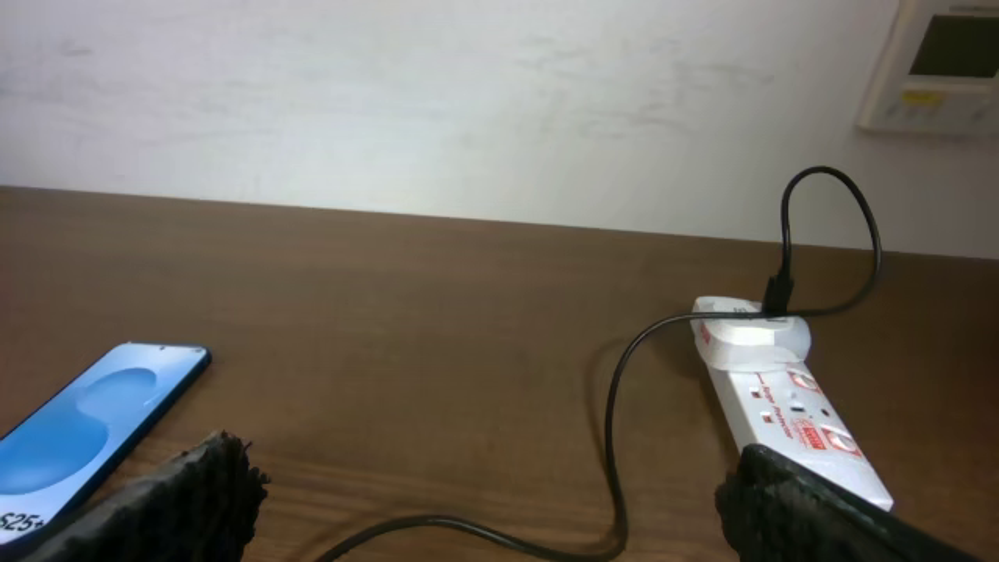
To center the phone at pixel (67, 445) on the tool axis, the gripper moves 25 cm to the left and 14 cm down.
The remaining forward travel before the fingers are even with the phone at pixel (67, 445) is 15 cm.
